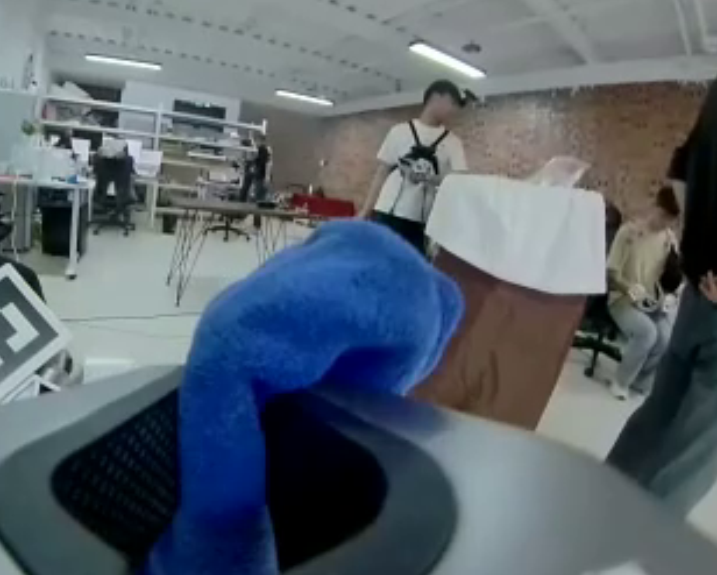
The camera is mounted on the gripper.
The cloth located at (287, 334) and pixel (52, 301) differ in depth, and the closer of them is the cloth located at (287, 334).
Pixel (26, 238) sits 2.15 metres from the camera.
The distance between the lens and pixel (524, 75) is 4.07 metres.
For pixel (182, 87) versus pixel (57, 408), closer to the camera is pixel (57, 408).
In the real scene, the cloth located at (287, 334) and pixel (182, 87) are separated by 5.09 metres, point to point.
